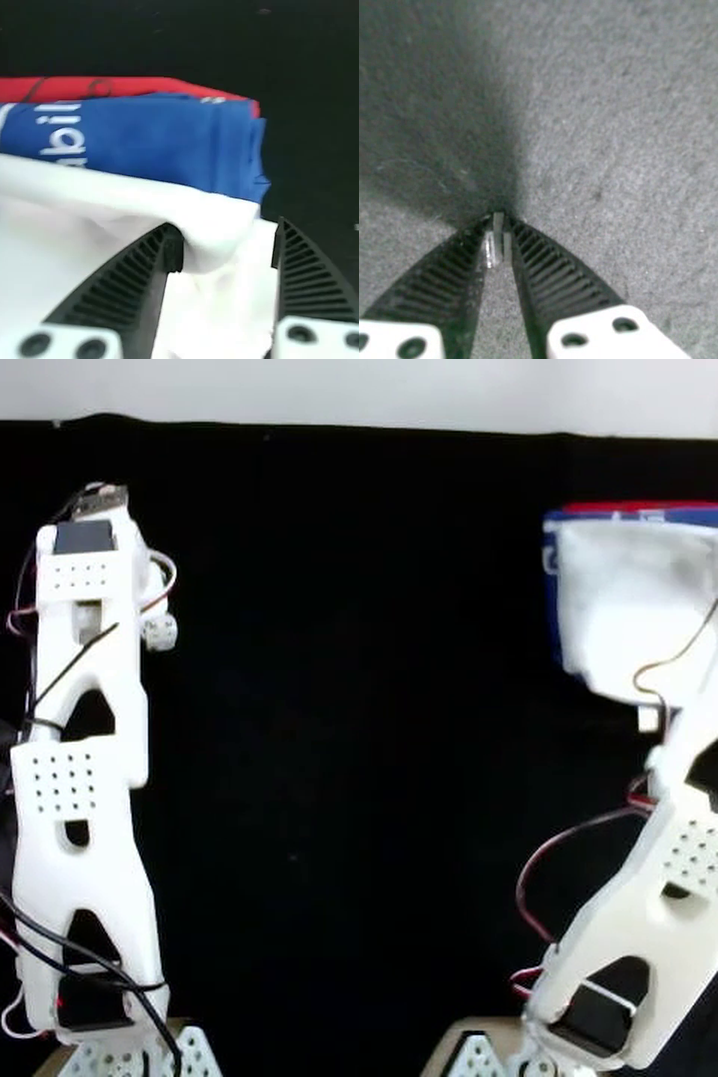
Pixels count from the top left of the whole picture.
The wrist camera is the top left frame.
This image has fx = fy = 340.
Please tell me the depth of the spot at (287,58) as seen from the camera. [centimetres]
roughly 28.2 centimetres
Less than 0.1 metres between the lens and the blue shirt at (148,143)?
nope
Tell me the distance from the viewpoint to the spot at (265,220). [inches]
roughly 9.8 inches
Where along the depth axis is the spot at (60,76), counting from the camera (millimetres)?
roughly 242 millimetres
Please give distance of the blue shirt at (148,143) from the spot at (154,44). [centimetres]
roughly 12.8 centimetres
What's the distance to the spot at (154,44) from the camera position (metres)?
roughly 0.262 metres
